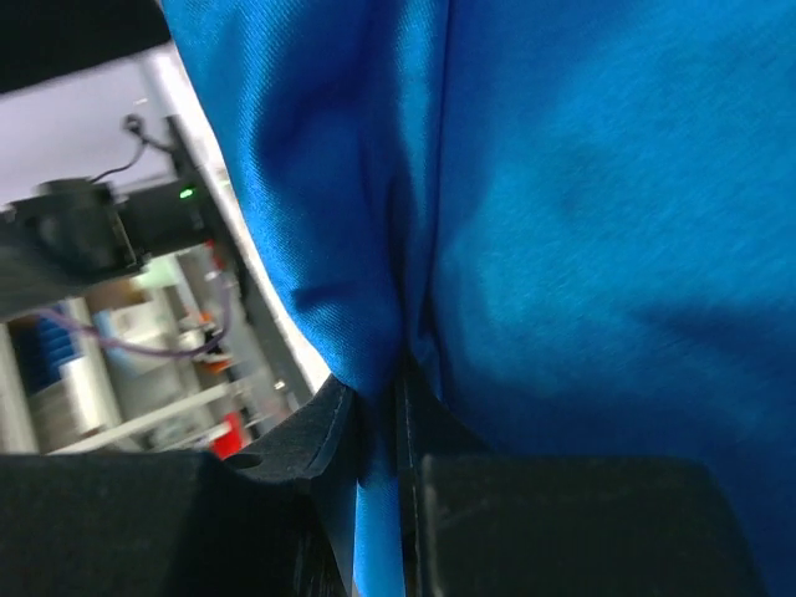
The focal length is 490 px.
<question>How far left or right should I steer the arm to line up with the bright blue soft cloth napkin near (537, 193)?</question>
<answer>right 30 mm</answer>
